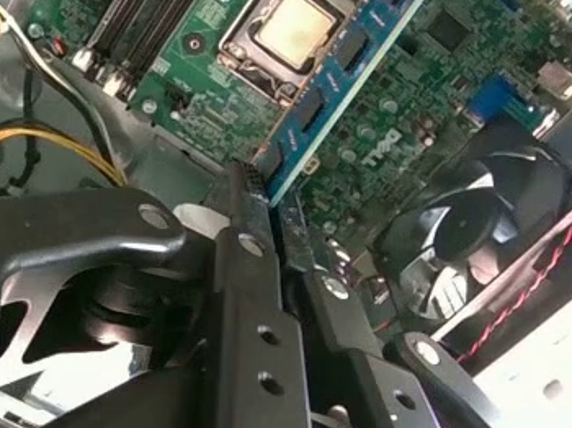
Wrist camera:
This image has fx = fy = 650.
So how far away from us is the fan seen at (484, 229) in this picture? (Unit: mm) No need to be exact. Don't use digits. two hundred eighty-five millimetres
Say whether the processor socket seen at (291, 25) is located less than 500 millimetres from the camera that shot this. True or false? true
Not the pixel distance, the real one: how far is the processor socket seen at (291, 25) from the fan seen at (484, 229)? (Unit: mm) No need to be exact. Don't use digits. one hundred forty-three millimetres
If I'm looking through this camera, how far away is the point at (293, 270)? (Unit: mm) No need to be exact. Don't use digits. one hundred twenty-nine millimetres
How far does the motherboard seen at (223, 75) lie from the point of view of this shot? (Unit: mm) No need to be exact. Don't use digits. three hundred fifty-seven millimetres
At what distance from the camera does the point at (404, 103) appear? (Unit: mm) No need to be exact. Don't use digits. three hundred seventy-three millimetres
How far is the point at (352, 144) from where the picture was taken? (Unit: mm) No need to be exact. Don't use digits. three hundred eighty-one millimetres
